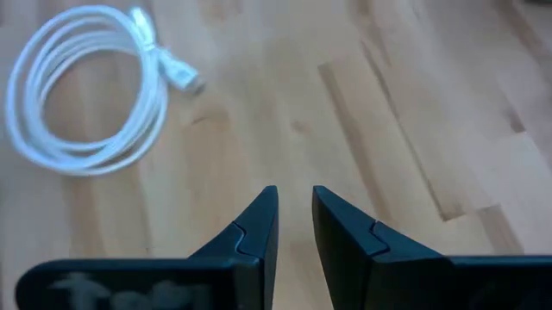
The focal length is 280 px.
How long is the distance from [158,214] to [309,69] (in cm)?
18.1

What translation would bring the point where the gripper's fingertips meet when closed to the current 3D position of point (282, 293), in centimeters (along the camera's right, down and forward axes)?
(-0.5, 8.8, 10.3)

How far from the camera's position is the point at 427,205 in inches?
8.42

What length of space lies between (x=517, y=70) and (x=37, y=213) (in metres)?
0.43

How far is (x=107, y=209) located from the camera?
243 mm

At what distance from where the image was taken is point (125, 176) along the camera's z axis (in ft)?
0.81

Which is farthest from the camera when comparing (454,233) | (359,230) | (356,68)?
(356,68)

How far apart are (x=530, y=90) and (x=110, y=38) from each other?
0.37 m

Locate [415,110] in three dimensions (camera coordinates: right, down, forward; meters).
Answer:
(0.116, -0.035, 0.230)

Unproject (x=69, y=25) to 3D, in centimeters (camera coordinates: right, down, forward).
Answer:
(-19.6, -12.2, 26.4)

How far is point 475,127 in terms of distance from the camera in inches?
8.73

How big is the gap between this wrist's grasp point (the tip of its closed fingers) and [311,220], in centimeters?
11.9

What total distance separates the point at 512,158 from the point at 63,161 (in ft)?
1.21

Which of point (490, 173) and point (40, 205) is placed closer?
point (490, 173)

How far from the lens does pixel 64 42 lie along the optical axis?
10.54 inches

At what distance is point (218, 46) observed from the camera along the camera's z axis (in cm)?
26.5

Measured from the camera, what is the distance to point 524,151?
0.21 meters

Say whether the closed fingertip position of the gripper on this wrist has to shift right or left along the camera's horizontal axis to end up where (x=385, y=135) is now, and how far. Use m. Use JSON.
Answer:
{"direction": "right", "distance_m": 0.079}

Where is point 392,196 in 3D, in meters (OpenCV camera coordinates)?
(0.092, 0.034, 0.218)

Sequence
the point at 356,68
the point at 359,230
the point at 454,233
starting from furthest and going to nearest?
the point at 356,68, the point at 454,233, the point at 359,230

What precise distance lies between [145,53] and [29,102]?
4.75 inches

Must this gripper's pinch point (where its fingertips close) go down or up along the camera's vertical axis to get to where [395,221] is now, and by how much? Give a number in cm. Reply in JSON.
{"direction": "down", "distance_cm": 3.4}

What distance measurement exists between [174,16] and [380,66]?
0.20 meters

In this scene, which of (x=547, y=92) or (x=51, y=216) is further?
(x=51, y=216)

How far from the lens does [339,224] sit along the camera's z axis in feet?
0.26

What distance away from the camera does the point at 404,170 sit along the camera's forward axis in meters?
0.22
